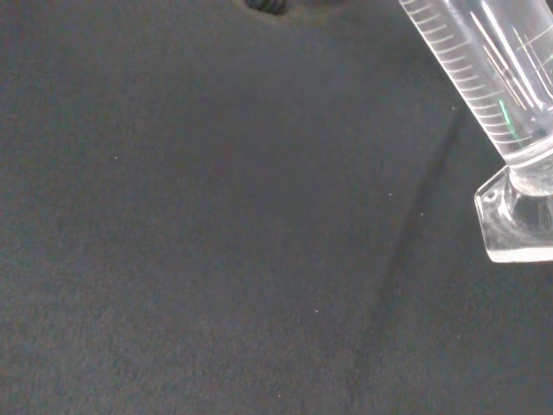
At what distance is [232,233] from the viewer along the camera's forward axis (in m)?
0.260

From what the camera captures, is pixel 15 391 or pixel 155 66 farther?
pixel 155 66

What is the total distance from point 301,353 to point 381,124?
12.2cm

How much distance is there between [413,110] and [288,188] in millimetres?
77

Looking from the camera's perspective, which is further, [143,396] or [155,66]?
[155,66]

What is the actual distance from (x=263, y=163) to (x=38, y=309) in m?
0.126

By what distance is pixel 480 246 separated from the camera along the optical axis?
10.56 inches

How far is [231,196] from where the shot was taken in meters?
0.262

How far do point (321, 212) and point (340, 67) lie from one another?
7.7 centimetres

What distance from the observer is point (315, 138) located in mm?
269

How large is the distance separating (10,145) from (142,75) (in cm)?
7.1

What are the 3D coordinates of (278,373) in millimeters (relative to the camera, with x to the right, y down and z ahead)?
(0, 79, 253)

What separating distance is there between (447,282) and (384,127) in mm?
85

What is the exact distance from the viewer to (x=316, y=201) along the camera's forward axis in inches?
10.43

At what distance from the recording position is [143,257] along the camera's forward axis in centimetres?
25.5

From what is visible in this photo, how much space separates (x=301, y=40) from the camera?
275 mm

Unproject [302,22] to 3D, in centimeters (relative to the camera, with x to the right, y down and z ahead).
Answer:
(1.2, -9.7, 27.7)

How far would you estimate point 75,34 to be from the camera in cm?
26.7

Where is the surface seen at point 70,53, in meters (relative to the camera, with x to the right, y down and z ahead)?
(-0.104, -0.077, 0.265)

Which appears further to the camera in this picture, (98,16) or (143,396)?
(98,16)

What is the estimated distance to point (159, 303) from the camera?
0.253 meters
